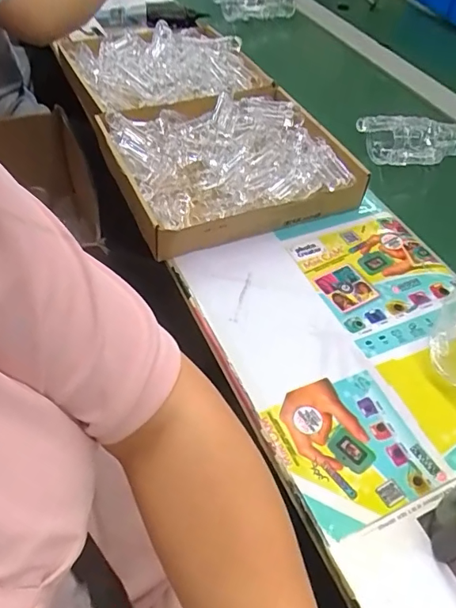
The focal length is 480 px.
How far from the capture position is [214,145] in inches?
28.15

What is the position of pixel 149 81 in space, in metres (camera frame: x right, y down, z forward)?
(-0.136, -0.383, 0.828)

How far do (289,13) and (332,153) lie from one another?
79.8 centimetres

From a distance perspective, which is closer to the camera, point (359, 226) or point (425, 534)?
point (425, 534)

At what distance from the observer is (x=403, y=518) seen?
0.42 meters

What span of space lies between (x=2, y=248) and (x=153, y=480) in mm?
159

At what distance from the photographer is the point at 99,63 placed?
85.3 centimetres

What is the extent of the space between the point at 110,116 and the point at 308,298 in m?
0.41

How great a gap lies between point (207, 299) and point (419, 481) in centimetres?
29.1

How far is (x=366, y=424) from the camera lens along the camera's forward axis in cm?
48.1

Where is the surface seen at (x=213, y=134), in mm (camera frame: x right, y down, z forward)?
(-22, -253, 722)

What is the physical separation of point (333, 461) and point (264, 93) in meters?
0.64

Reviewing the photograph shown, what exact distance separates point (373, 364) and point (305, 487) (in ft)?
0.54

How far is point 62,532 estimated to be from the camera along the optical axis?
0.26 m

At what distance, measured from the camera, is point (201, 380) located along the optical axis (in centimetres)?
31.9

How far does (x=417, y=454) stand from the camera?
1.519 ft

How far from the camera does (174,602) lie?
43.8 centimetres

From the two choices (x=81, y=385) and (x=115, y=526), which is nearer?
(x=81, y=385)

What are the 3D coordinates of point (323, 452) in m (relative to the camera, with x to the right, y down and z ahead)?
(0.090, 0.141, 0.456)

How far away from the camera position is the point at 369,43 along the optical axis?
1.15 metres

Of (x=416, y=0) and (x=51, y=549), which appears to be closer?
(x=51, y=549)

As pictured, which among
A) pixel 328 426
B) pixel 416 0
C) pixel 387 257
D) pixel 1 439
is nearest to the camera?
pixel 1 439

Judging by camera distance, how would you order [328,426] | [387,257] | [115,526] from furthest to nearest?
1. [387,257]
2. [328,426]
3. [115,526]
